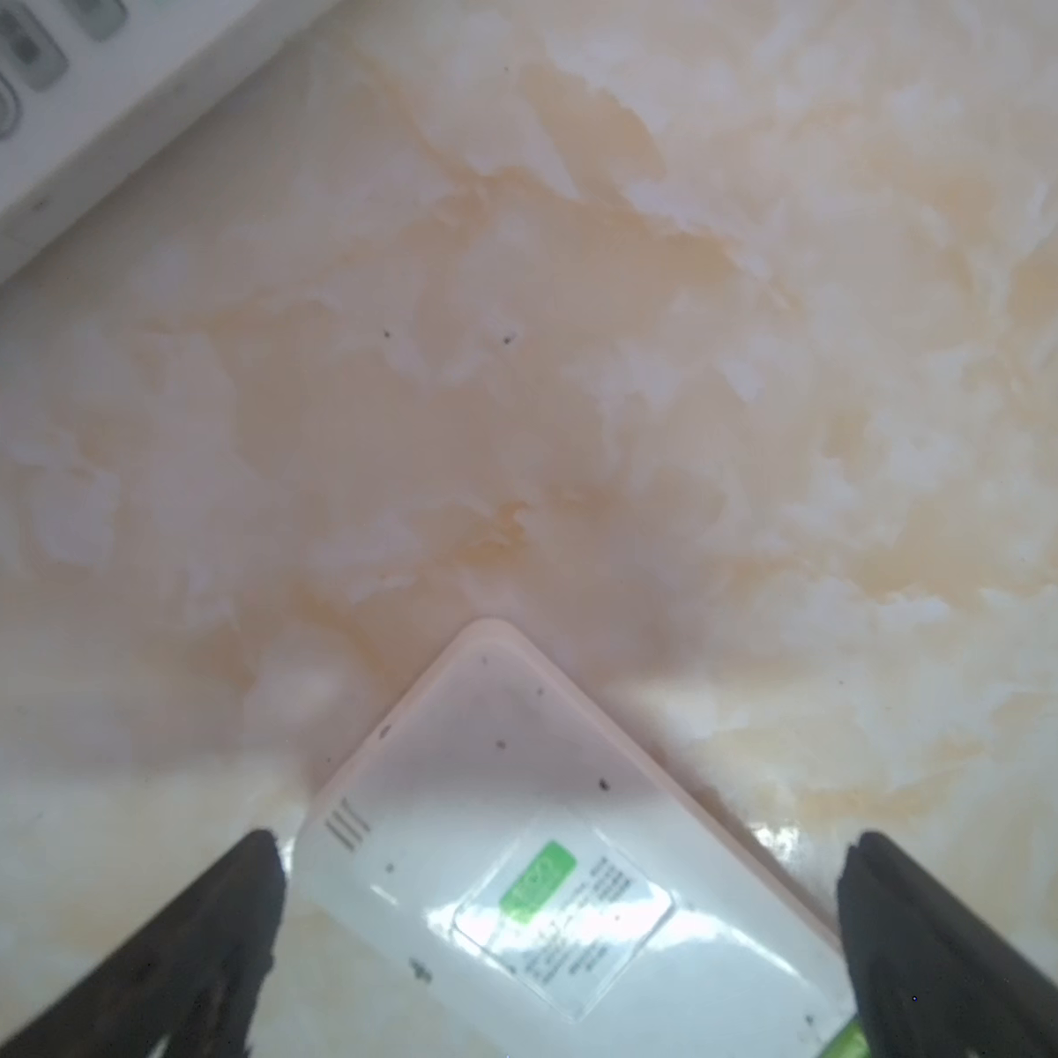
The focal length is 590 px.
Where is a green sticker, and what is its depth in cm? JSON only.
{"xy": [532, 890], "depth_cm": 11.7}
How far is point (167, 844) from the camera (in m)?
0.115
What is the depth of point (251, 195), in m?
0.102
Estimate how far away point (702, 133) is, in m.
0.111
